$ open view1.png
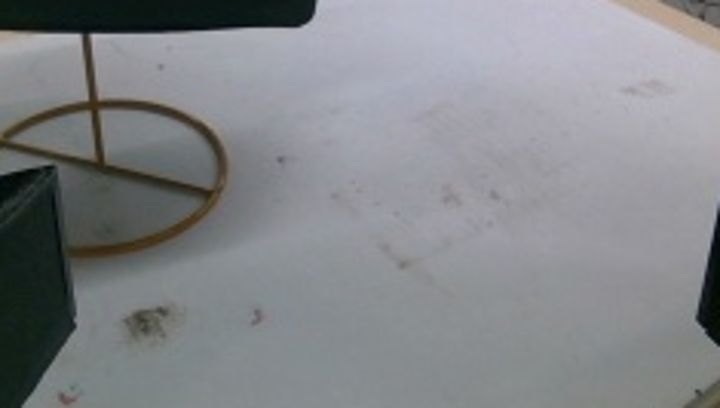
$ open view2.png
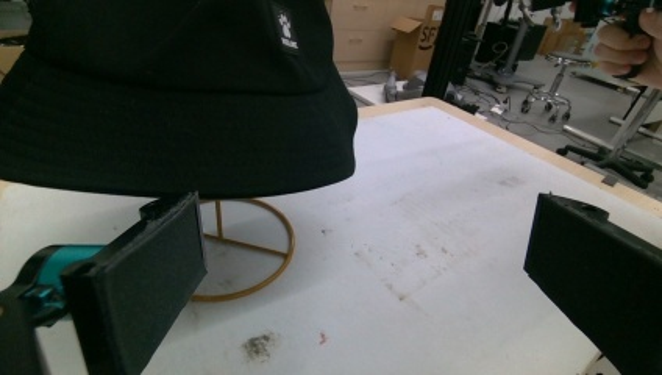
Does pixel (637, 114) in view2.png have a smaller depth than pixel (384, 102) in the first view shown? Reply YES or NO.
NO.
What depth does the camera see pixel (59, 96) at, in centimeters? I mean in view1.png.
About 48.4 cm.
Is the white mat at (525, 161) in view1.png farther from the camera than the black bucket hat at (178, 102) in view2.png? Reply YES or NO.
YES.
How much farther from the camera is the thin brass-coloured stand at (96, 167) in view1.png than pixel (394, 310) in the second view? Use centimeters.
9.4 cm.
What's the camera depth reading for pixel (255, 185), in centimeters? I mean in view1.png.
About 43.2 cm.
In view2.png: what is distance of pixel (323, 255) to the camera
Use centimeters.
About 37.8 cm.
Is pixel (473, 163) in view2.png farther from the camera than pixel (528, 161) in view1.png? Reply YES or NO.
YES.
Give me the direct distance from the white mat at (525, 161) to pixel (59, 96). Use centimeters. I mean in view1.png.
About 35.1 cm.
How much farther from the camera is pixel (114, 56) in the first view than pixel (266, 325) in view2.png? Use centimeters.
23.8 cm.
